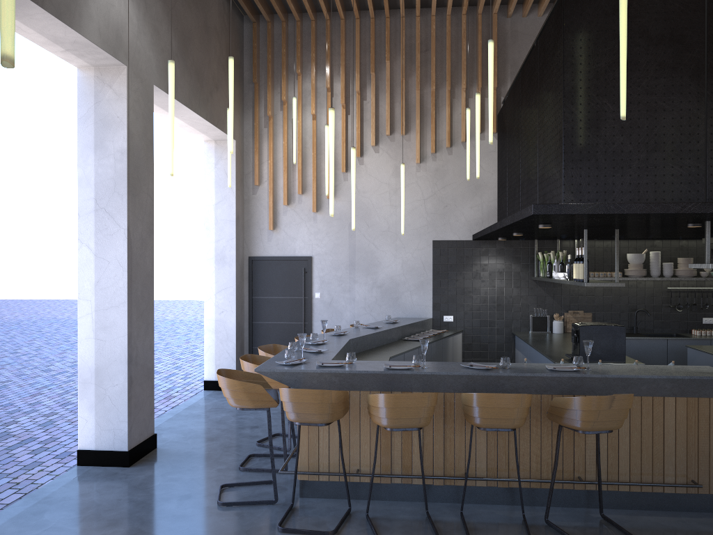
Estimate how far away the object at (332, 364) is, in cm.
509.0
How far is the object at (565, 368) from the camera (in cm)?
486.7
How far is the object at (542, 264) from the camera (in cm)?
906.4
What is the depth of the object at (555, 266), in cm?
869.5
